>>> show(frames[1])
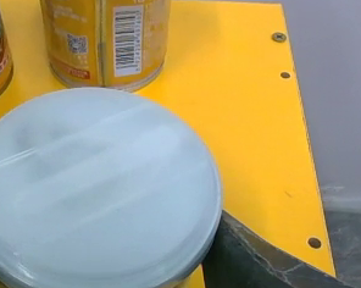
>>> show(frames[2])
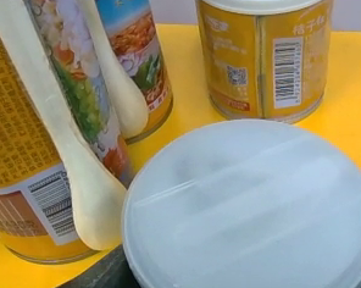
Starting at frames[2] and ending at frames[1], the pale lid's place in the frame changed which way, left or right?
left

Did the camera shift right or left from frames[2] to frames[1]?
right

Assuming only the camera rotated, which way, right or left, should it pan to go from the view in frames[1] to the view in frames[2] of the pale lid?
left

